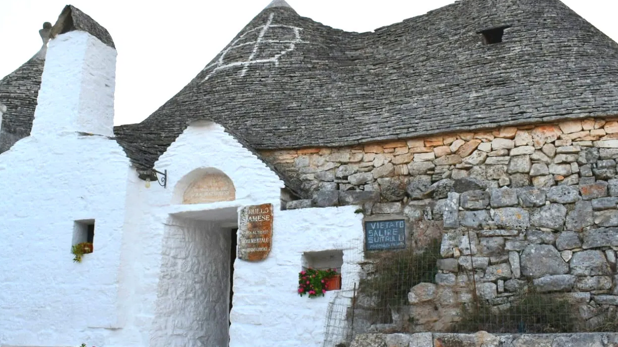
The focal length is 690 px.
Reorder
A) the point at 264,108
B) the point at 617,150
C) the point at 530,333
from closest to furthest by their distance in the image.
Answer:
the point at 530,333 → the point at 617,150 → the point at 264,108

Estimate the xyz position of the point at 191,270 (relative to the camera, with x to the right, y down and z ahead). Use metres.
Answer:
(-1.78, 1.46, 10.31)

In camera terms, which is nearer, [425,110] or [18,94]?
[425,110]

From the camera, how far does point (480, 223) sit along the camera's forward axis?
8416mm

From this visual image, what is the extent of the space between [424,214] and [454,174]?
2.82 feet

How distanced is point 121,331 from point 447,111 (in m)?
5.54

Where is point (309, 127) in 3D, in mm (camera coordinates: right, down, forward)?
(6, -717, 10691)

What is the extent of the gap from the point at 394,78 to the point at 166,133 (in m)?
3.93

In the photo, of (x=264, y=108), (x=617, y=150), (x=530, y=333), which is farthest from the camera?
(x=264, y=108)

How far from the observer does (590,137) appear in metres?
8.90

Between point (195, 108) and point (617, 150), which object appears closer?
point (617, 150)

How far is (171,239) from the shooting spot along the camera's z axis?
9.98 m

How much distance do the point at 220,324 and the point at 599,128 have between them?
6236mm

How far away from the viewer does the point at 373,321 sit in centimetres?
829

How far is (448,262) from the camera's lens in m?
8.17

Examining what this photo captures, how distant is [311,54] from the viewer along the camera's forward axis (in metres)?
13.0

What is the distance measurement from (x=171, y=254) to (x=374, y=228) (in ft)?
10.1

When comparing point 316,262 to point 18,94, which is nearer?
point 316,262

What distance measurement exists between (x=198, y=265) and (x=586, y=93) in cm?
604

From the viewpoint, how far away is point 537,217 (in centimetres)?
830

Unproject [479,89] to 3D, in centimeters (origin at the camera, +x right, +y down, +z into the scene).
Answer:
(249, -123, 1018)

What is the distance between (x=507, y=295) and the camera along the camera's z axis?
7.93 m

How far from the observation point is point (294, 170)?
10.3 meters
